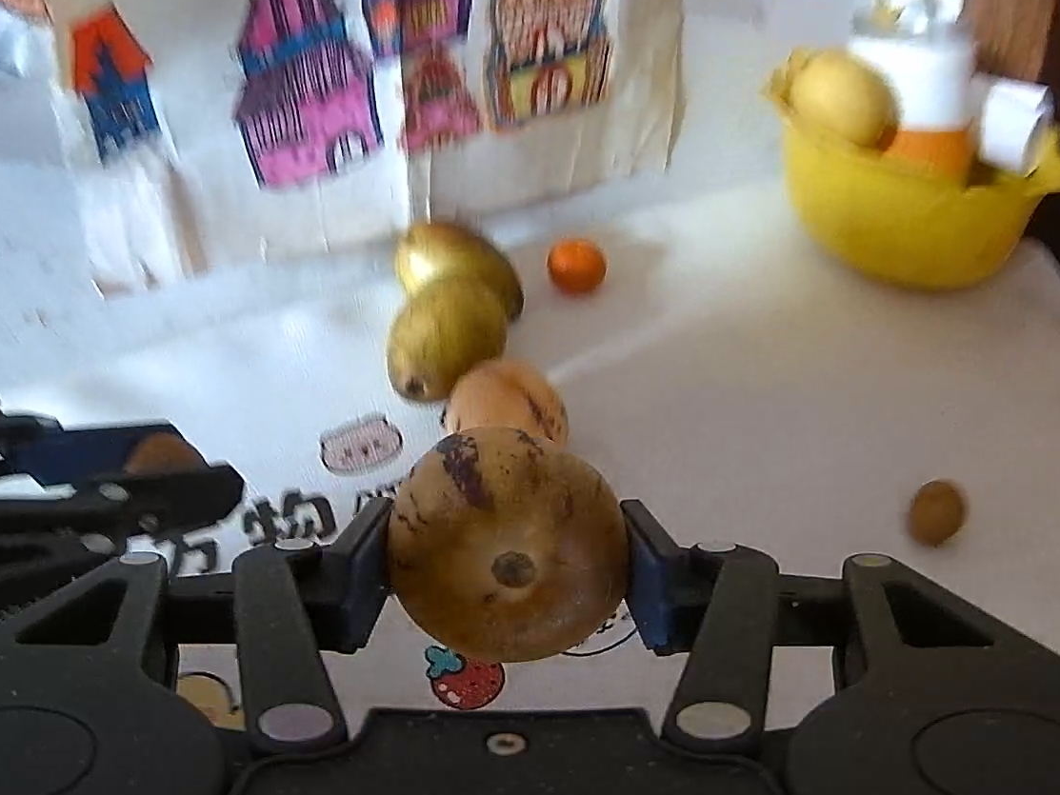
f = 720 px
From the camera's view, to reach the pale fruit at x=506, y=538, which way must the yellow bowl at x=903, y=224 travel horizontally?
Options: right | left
left
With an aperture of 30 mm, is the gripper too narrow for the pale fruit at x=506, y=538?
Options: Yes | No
Yes
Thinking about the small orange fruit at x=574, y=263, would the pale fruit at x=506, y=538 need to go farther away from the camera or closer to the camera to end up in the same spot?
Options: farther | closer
farther
